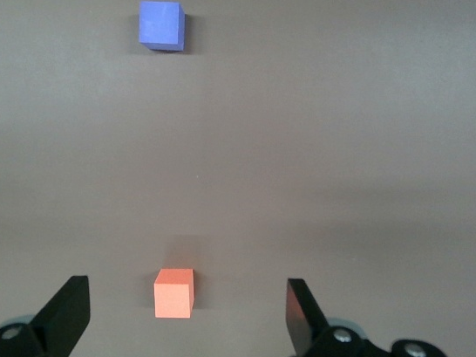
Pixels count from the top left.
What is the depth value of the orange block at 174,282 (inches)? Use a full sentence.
The picture puts the orange block at 174,282 at a depth of 23.0 inches.
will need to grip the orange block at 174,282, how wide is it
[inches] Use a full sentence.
The real width of the orange block at 174,282 is roughly 2.6 inches.
